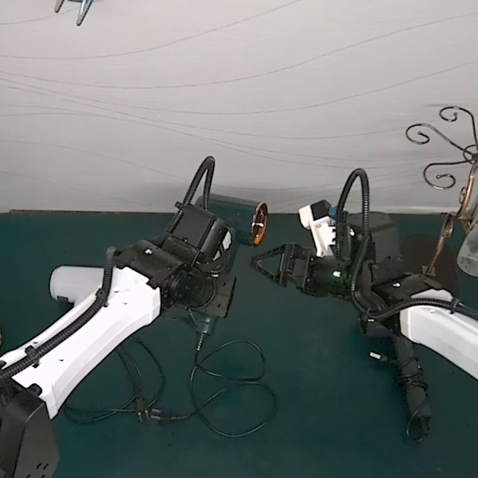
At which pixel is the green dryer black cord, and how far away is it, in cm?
(157, 419), 91.4 cm
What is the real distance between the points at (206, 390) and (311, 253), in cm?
33.9
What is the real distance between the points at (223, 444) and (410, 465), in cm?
32.1
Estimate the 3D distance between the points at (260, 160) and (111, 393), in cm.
58.7
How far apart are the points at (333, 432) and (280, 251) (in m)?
0.350
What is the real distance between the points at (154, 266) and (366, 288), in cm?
29.8
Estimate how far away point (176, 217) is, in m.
0.679
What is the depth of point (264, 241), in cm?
88.1
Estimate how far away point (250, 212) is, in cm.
82.5
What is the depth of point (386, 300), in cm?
66.7
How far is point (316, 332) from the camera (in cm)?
108.7
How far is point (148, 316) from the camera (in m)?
0.588
